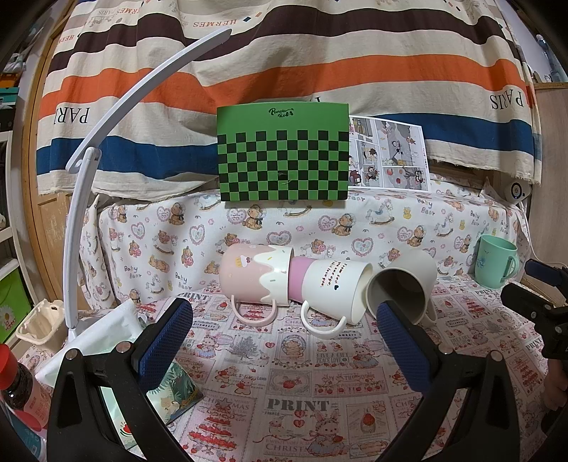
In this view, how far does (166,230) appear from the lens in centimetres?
32.8

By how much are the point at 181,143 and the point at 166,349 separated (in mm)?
333

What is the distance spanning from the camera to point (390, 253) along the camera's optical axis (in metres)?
0.329

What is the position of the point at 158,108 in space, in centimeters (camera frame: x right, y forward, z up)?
(-19.7, 26.1, 20.4)

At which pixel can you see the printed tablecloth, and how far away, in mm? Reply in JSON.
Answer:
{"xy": [284, 391], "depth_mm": 164}

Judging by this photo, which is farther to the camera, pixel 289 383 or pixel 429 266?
pixel 429 266

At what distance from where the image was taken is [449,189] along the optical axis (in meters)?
0.385

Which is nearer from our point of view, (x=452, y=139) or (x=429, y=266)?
(x=429, y=266)

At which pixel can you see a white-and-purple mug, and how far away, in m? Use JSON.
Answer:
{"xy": [328, 284], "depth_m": 0.240}

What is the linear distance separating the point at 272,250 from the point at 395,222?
0.633ft

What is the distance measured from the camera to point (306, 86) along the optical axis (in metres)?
0.335

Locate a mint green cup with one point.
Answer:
(495, 261)

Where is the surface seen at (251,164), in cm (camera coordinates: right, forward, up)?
(-4.1, 26.9, 9.3)

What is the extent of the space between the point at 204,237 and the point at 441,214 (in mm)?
388

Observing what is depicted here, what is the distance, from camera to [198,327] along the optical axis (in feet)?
0.815

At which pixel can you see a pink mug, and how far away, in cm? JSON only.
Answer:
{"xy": [254, 274], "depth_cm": 26.2}

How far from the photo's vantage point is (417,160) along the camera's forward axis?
383 millimetres

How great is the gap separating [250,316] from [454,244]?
1.214 feet

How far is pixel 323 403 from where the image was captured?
14.9 cm

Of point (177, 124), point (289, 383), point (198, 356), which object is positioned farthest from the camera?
point (177, 124)

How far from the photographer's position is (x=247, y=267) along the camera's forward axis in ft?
0.869

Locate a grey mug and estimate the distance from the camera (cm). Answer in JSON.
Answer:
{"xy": [405, 284], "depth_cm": 28.2}
